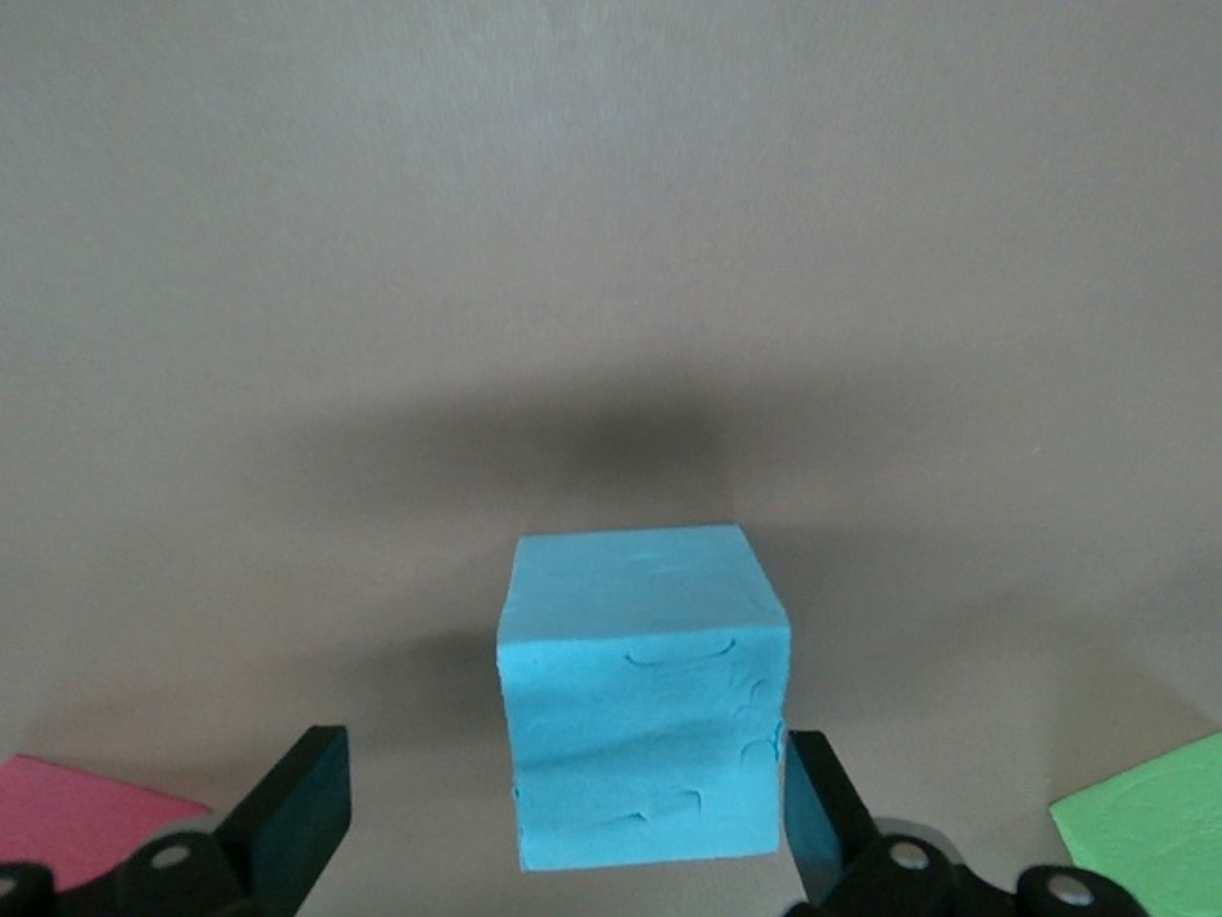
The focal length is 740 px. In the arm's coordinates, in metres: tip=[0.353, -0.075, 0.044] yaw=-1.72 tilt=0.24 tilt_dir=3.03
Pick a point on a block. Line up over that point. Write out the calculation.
Block: at (642, 640)
Spot straight below the gripper: (570, 746)
Gap right in the image ≈ 0.015 m
Gap up in the image ≈ 0.032 m
Image right, in the arm's axes = (cos(yaw), sin(yaw)) = (cos(-1.72), sin(-1.72)) = (-0.149, -0.989)
Image up, in the arm's axes = (-sin(yaw), cos(yaw)) = (0.989, -0.149)
Move = gap right × image right + gap up × image up = 0.015 × (-0.149, -0.989) + 0.032 × (0.989, -0.149) = (0.029, -0.020) m
Target = tip + move = (0.353, -0.075) + (0.029, -0.020) = (0.382, -0.095) m
Distance to move = √(0.029² + (-0.020)²) = 0.035 m
Lined up to begin with (within 0.02 m)? 0.035 ≥ 0.02, so no
